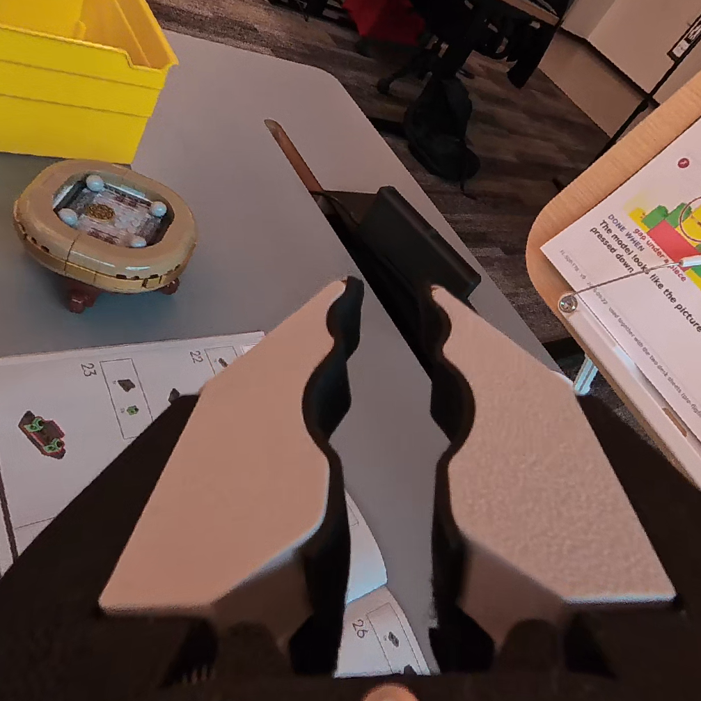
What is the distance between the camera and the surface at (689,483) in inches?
Roughly 2.9 in from the viewpoint.
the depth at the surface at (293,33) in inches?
The camera is 108.0 in from the surface at (293,33).
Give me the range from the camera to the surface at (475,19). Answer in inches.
I'd estimate 86.3 in.
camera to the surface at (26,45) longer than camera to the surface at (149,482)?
yes
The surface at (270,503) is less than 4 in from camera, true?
yes
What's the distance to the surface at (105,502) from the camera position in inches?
3.1 in or so.
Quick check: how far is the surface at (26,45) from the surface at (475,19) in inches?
Close to 89.7 in.
